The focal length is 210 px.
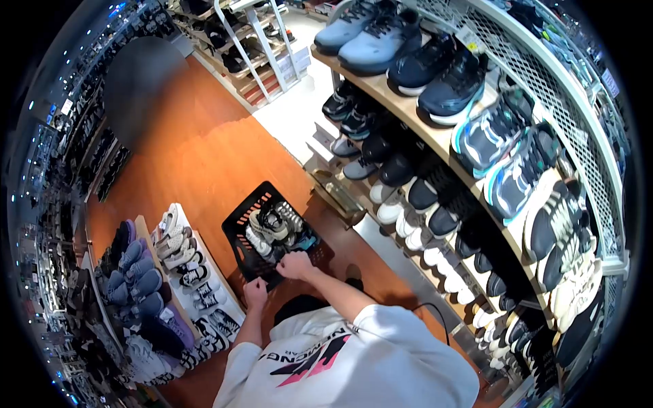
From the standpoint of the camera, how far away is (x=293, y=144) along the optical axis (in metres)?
1.458

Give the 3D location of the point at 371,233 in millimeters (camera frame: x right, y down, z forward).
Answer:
(331, 198, 1287)

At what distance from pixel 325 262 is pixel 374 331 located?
1024 millimetres

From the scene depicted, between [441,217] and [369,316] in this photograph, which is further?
[441,217]

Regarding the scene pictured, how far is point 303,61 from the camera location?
4.621 ft

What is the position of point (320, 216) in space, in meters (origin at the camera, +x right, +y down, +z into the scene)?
(0.009, 0.096, 1.402)

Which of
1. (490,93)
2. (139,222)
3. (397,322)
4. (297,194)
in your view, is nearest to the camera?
(397,322)

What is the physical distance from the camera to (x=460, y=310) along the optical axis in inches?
39.25

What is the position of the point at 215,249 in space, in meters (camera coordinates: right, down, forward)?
(-0.749, 0.335, 1.342)

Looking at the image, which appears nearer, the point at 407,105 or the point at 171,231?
the point at 407,105

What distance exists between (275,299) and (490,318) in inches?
51.51

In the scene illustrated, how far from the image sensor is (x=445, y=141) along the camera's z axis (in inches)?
13.71

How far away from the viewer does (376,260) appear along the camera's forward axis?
123.8 centimetres

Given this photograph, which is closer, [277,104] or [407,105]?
[407,105]

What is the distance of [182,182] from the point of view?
1.548 meters

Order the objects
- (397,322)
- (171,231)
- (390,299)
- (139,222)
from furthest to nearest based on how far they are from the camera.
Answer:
(390,299)
(171,231)
(139,222)
(397,322)

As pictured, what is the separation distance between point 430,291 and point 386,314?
1028 mm

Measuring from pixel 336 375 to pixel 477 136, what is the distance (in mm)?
439

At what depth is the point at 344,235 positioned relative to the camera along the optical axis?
1.336 metres

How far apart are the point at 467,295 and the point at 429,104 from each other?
871 mm

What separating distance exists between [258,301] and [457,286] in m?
0.820

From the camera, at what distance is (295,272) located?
0.541 metres

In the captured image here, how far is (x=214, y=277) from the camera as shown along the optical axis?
1002mm
